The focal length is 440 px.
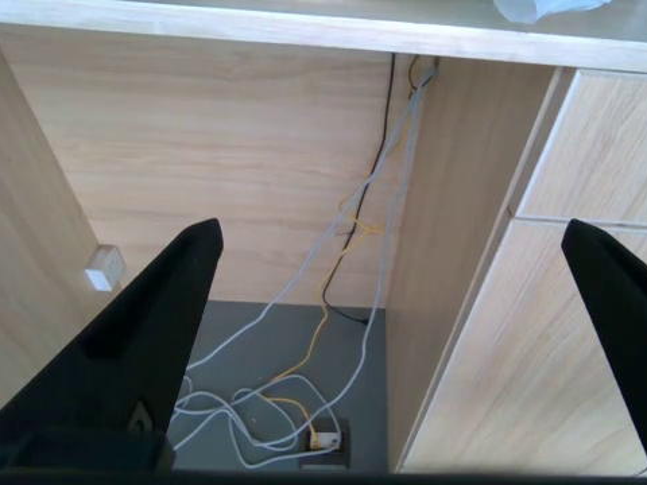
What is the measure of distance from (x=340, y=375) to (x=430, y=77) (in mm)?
748

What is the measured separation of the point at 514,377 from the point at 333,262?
654mm

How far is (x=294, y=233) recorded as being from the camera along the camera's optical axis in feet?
3.619

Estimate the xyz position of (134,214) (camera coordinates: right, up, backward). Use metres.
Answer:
(-0.437, 0.062, -1.116)

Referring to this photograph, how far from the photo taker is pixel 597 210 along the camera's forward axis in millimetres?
347

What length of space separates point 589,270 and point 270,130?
850 mm

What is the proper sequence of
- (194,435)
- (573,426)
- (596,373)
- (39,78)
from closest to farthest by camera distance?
(596,373) → (573,426) → (39,78) → (194,435)

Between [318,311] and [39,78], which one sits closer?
[39,78]

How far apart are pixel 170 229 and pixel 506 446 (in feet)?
2.849

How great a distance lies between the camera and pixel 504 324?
467 millimetres

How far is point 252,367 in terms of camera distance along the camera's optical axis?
3.881ft

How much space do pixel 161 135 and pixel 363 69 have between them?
42.7 centimetres

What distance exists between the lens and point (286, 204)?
1038mm

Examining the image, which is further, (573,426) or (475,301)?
(573,426)

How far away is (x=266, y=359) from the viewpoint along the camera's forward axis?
1195 mm

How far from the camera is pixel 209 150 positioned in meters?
0.958

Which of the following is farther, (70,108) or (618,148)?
(70,108)

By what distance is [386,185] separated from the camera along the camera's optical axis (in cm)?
96.6

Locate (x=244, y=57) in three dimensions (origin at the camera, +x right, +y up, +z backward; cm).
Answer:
(-13.3, 32.0, -81.5)

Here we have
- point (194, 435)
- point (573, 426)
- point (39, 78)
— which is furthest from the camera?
point (194, 435)

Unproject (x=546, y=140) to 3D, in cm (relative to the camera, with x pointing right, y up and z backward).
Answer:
(15.7, 7.1, -30.9)

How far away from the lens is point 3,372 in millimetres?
922
